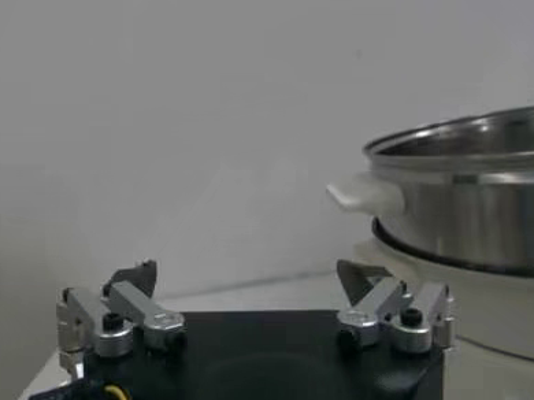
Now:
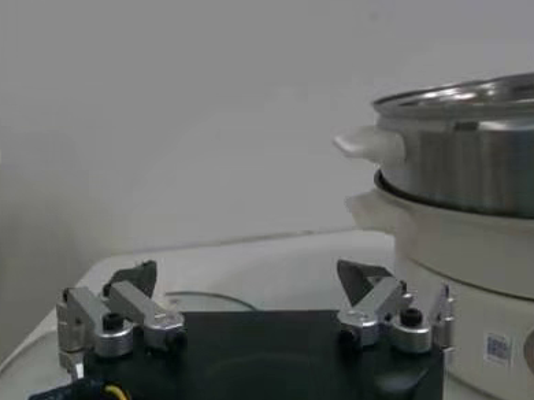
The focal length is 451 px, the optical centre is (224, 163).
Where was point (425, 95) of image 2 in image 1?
[417, 134]
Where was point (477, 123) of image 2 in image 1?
[477, 176]
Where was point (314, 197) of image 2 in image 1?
[307, 239]
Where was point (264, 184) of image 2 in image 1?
[256, 227]
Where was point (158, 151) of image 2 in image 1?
[144, 198]
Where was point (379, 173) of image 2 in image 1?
[377, 222]
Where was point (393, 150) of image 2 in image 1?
[391, 202]
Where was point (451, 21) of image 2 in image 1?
[433, 55]
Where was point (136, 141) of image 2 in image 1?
[121, 189]
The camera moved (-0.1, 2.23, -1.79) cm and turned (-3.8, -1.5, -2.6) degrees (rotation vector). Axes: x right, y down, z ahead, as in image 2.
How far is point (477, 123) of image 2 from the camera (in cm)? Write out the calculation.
Match in image 1: (477, 176)
Lens distortion: small
With the camera's turn undone = (477, 176) rotated by (3.8, 1.5, 2.6) degrees = (492, 158)
Shift in y = 158 - 123 = 35 px
Pixels from centre = 158 - 163 = -5 px
Depth = (focal length · move down - pixels from centre · move ahead) / shift = (451 · 2.23 - (-5) · (-1.79)) / 35 = (1005.73 - 8.95) / 35 = 996.78 / 35 = 28.5 cm
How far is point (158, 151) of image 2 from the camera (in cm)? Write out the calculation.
Match in image 1: (144, 198)
Lens distortion: small
With the camera's turn undone = (144, 198) rotated by (3.8, 1.5, 2.6) degrees = (156, 165)
Shift in y = 165 - 151 = 14 px
Pixels from centre = 165 - 163 = 2 px
Depth = (focal length · move down - pixels from centre · move ahead) / shift = (451 · 2.23 - 2 · (-1.79)) / 14 = (1005.73 - (-3.58)) / 14 = 1009.31 / 14 = 72.1 cm
